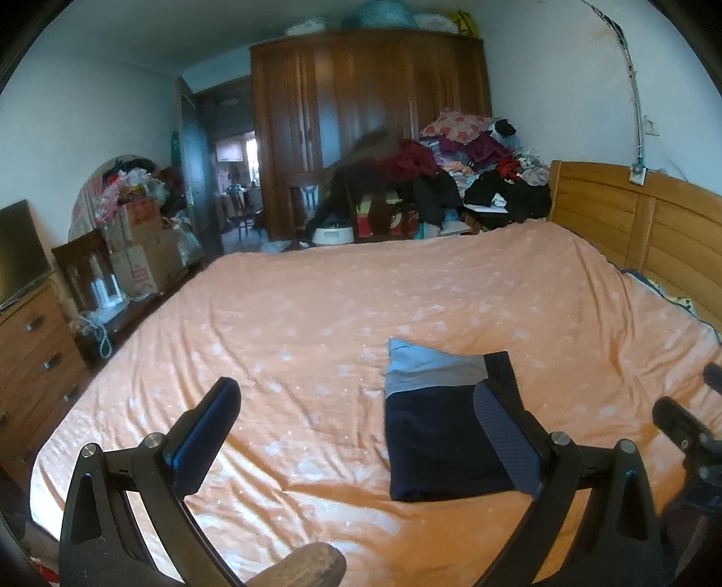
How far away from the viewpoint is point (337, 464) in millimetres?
378

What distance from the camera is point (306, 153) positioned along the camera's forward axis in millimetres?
1934

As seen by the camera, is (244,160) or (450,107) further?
(244,160)

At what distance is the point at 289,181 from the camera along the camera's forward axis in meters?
2.008

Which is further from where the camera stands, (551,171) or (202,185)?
(202,185)

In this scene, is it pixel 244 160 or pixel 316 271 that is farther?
pixel 244 160

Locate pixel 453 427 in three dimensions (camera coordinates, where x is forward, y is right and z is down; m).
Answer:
(0.395, 0.148, 0.204)

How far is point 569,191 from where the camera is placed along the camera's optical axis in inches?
43.02

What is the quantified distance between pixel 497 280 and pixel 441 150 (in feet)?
3.771

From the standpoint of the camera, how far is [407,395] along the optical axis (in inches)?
18.81

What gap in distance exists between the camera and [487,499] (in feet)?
0.940

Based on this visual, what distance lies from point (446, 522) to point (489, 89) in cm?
267.1

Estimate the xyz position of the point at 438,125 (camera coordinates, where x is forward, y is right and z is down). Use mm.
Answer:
(1636, 556, -1247)

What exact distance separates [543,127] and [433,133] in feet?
2.529

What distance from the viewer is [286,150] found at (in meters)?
1.912

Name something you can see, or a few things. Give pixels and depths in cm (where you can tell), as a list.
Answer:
- tall wardrobe (361, 100): 174.7 cm
- orange bedspread (293, 316): 80.6 cm
- drawer chest (32, 352)
- wooden headboard (641, 226)
- small folded garment (440, 429): 39.6 cm

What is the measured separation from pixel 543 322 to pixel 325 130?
2004mm

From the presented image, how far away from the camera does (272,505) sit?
0.306m
